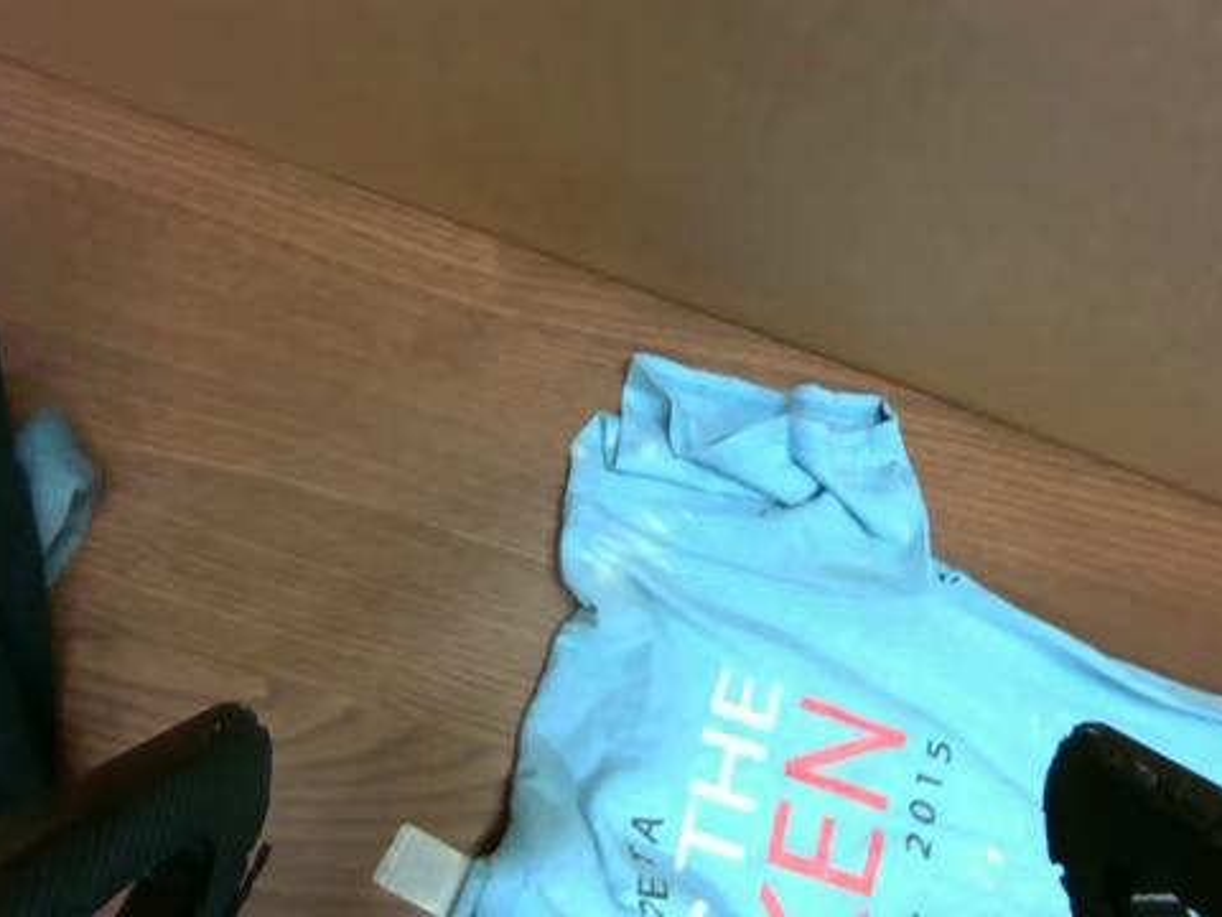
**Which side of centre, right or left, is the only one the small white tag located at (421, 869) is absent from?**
Right

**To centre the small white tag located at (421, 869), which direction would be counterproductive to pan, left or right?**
Right

